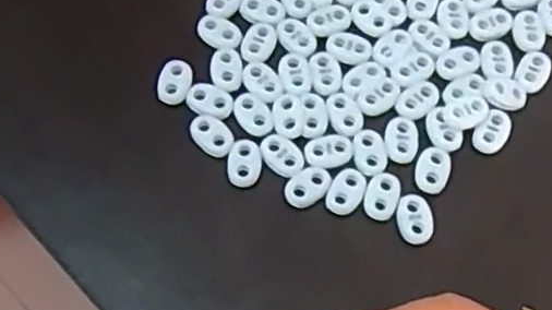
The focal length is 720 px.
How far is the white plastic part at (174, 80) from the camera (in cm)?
34.2
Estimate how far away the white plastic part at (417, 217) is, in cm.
32.4
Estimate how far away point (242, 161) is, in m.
0.33
